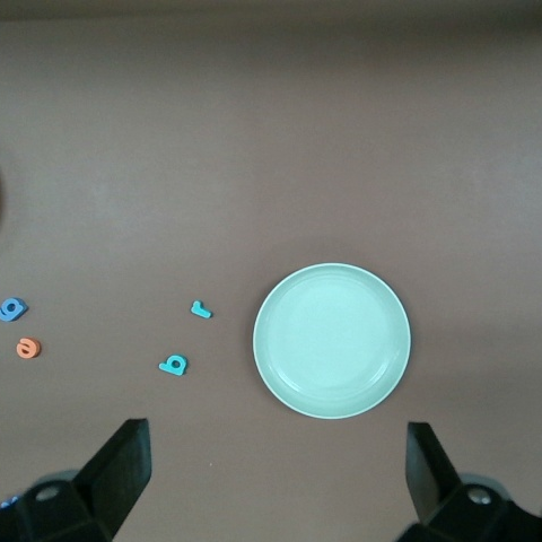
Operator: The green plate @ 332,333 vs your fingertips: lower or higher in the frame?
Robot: Higher
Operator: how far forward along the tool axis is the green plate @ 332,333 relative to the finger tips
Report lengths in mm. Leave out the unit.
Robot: 402
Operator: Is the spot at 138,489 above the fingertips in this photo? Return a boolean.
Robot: False
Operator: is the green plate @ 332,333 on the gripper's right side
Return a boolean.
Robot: True
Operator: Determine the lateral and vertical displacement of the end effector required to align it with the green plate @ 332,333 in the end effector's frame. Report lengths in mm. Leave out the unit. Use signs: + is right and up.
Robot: 43, -67
